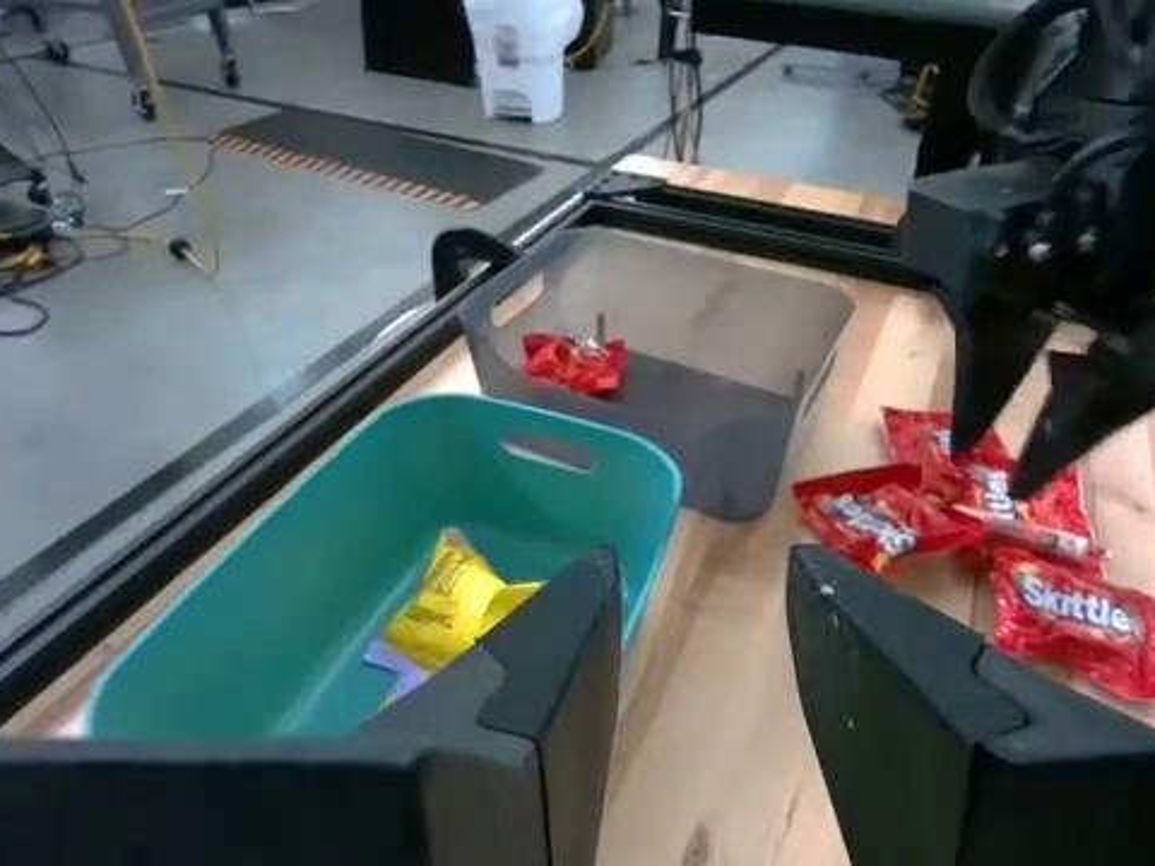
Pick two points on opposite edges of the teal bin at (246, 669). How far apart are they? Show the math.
True size ≈ 20.3 cm
Opposite edges: (133, 646), (676, 469)
Size in pixels = √((676 − 133)² + (646 − 469)²) = 571 px
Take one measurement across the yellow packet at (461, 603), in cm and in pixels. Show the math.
True size ≈ 5.1 cm
Opposite edges: (421, 666), (488, 563)
Size in pixels = √((488 − 421)² + (666 − 563)²) = 123 px
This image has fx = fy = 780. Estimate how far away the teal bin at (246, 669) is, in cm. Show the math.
Distance from the camera = focal length × true size ÷ size in pixels = 780 × 20.3 ÷ 571 = 27.7 cm
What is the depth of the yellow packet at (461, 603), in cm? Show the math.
Distance from the camera = focal length × true size ÷ size in pixels = 780 × 5.1 ÷ 123 = 32.3 cm
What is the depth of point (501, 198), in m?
2.901
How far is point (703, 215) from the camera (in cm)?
68.3
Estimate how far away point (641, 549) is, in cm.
35.0
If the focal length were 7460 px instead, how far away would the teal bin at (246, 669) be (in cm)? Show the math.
Distance from the camera = focal length × true size ÷ size in pixels = 7460 × 20.3 ÷ 571 = 265.2 cm
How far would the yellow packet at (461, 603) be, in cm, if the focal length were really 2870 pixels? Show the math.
Distance from the camera = focal length × true size ÷ size in pixels = 2870 × 5.1 ÷ 123 = 119.0 cm
